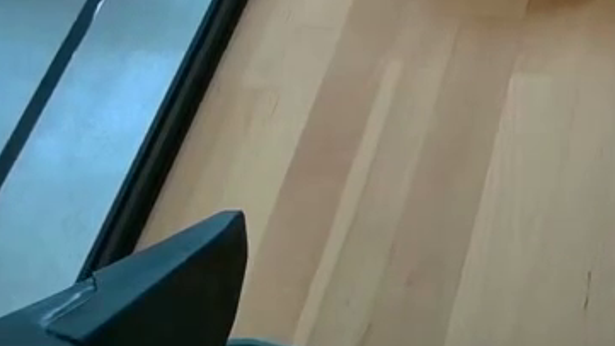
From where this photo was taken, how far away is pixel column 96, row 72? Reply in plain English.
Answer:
The range from the camera to pixel column 96, row 72 is 193.0 cm.
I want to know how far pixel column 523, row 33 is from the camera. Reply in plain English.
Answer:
Relative to the camera, pixel column 523, row 33 sits at a depth of 39.2 cm.
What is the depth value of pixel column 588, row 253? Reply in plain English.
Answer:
The distance from the camera to pixel column 588, row 253 comes out to 32.0 cm.
